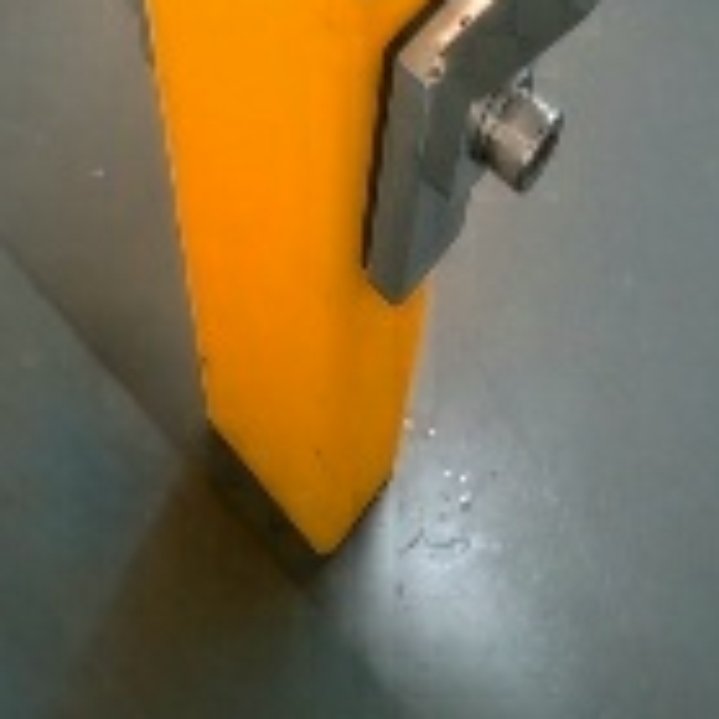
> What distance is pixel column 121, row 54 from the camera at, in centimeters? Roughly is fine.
Close to 29 centimeters.
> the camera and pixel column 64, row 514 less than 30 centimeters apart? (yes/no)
Yes.
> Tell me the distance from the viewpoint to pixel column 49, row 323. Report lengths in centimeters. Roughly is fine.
23 centimeters.
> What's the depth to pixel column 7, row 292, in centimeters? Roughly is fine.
Somewhere near 23 centimeters.
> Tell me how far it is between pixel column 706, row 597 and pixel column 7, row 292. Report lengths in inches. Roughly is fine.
About 8 inches apart.
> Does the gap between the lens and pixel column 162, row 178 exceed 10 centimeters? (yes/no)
Yes.
